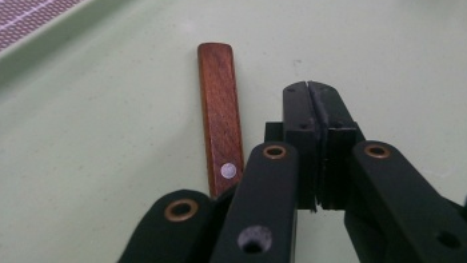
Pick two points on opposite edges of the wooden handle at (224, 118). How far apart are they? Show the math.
Actual size ~ 1.6 cm
Endpoints: (202, 120), (240, 117)
Apparent size = sqrt((240 - 202)**2 + (120 - 117)**2) = 38 px
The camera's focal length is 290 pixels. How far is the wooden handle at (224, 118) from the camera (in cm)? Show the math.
Depth = focal length * actual size / apparent size = 290 * 1.6 / 38 = 12.2 cm
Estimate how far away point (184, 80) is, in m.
0.135
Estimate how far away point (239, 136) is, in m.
0.123
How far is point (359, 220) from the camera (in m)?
0.073
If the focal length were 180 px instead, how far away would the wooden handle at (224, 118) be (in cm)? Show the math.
Depth = focal length * actual size / apparent size = 180 * 1.6 / 38 = 7.6 cm
